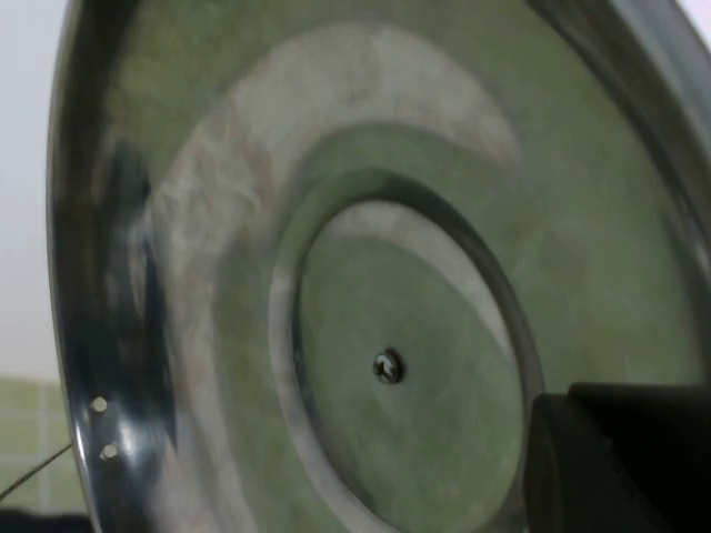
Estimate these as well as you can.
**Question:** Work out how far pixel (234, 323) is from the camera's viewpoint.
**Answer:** About 215 mm

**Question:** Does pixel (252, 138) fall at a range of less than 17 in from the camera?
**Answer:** Yes

